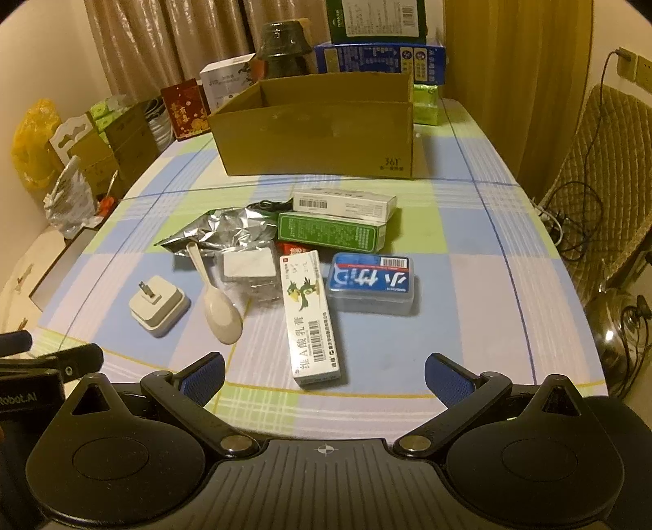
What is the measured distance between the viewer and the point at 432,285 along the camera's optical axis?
1.036 feet

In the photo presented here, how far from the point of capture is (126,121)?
3.483 ft

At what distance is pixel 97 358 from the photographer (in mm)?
151

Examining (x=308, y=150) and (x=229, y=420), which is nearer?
(x=229, y=420)

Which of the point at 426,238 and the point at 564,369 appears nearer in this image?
the point at 564,369

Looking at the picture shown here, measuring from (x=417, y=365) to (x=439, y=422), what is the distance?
0.208m

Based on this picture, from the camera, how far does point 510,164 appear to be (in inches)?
32.73

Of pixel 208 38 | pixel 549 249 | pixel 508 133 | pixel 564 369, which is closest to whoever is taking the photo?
pixel 564 369

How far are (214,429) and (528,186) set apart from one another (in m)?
1.176

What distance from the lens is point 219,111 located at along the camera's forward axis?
0.457 m

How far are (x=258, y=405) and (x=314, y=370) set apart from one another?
6.4 centimetres

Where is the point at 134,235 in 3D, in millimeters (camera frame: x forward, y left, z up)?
(459, 337, 82)

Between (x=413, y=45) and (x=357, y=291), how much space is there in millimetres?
537

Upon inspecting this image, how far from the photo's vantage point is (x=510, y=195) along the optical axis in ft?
1.339

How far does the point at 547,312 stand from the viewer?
269 millimetres

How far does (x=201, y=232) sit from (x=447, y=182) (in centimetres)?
37.4

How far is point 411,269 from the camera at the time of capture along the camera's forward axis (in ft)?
0.966

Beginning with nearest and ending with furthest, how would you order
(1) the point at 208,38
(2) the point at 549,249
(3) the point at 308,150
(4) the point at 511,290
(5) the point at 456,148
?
(4) the point at 511,290 < (2) the point at 549,249 < (3) the point at 308,150 < (5) the point at 456,148 < (1) the point at 208,38

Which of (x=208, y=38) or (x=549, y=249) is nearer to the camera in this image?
(x=549, y=249)

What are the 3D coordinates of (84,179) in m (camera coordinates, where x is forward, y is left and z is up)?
(0.956, 1.035, 0.436)

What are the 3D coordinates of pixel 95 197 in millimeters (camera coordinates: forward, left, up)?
(1079, 1061, 387)

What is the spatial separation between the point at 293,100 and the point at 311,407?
1.987 ft

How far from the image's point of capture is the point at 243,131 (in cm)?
44.7
